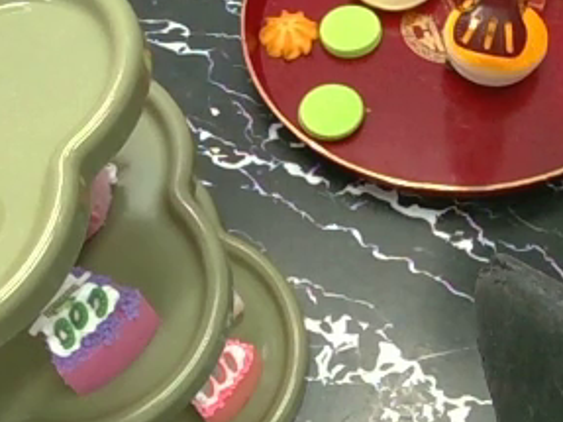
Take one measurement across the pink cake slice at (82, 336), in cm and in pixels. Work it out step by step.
True span ≈ 4.4 cm
Edge pixels: (56, 363), (131, 288)
Span in pixels = √((131 - 56)² + (363 - 288)²) = 106 px
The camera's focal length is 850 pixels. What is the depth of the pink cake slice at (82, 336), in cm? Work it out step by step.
Distance from the camera = focal length · true span / span in pixels = 850 · 4.4 / 106 = 35.3 cm
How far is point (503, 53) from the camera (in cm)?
54.5
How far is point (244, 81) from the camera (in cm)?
62.6
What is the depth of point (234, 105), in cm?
61.5
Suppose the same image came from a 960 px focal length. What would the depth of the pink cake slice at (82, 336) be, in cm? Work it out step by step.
Distance from the camera = focal length · true span / span in pixels = 960 · 4.4 / 106 = 39.8 cm
